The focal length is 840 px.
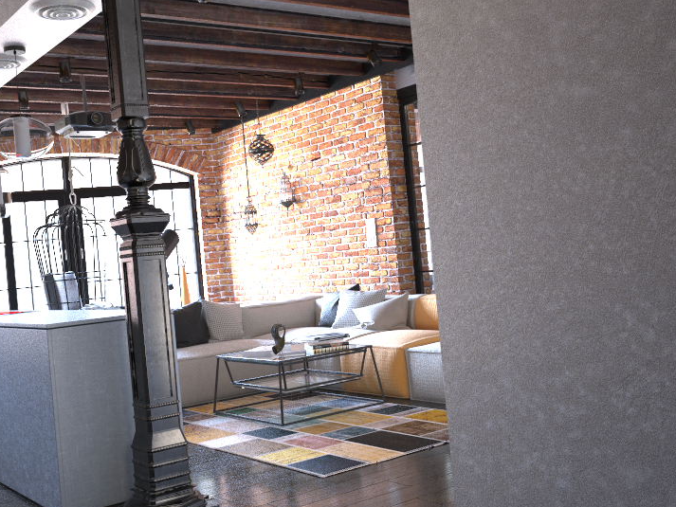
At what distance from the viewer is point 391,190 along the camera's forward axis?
7.44 m

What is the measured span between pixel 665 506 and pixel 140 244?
95.2 inches

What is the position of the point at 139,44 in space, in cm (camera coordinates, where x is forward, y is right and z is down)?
(354, -84, -89)

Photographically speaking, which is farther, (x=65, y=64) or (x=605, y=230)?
(x=65, y=64)

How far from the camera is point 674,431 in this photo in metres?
1.56

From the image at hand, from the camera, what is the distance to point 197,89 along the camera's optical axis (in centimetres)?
763

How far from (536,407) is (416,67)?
2.71 ft

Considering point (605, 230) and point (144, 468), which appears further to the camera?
point (144, 468)

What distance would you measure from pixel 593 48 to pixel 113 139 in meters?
8.31

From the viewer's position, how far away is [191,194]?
9.85 m

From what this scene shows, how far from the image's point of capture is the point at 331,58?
23.8 ft

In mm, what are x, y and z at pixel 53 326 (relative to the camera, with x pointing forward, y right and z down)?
(3554, -1222, 314)

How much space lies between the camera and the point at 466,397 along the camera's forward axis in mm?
1950

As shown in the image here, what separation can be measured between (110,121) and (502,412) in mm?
5339

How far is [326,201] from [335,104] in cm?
93

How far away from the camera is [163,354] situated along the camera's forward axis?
3.52 m

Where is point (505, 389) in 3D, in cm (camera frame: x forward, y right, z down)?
(186, 36, 30)

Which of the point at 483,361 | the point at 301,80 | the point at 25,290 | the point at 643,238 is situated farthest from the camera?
the point at 25,290

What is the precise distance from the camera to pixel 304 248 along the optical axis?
27.9 ft

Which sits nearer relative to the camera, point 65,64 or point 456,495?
point 456,495

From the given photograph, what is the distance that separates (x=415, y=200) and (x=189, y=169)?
3227 millimetres

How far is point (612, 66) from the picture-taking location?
1.60 metres

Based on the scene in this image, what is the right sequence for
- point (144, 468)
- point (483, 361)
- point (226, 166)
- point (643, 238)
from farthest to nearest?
1. point (226, 166)
2. point (144, 468)
3. point (483, 361)
4. point (643, 238)
